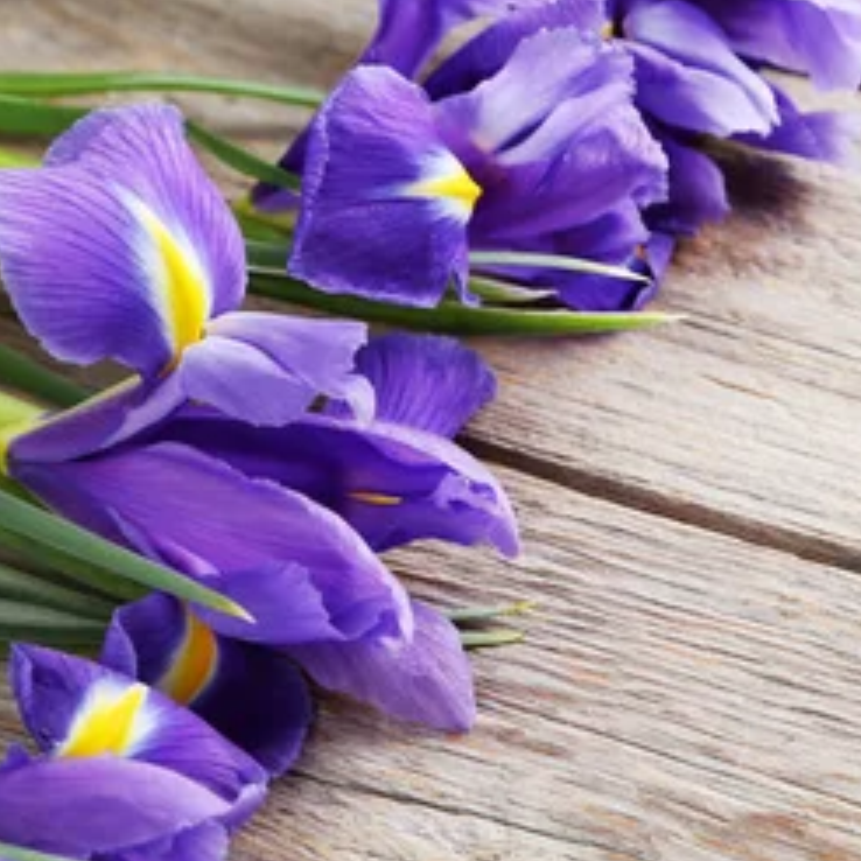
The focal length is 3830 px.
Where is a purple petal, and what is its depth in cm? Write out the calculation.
Position in the image: (229, 540)
Endpoints: (15, 446), (404, 617)
Span in the image = sqrt((404 - 15)^2 + (617 - 446)^2) = 425 px
Physical span ≈ 7.1 cm
Distance from the camera = focal length * physical span / span in the image = 3830 * 7.1 / 425 = 64.0 cm
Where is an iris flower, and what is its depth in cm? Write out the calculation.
Position in the image: (292, 540)
Endpoints: (19, 481), (512, 526)
Span in the image = sqrt((512 - 19)^2 + (526 - 481)^2) = 495 px
Physical span ≈ 8.4 cm
Distance from the camera = focal length * physical span / span in the image = 3830 * 8.4 / 495 = 65.0 cm
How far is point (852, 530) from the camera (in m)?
0.721
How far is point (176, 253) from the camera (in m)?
0.635
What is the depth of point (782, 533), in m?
0.722
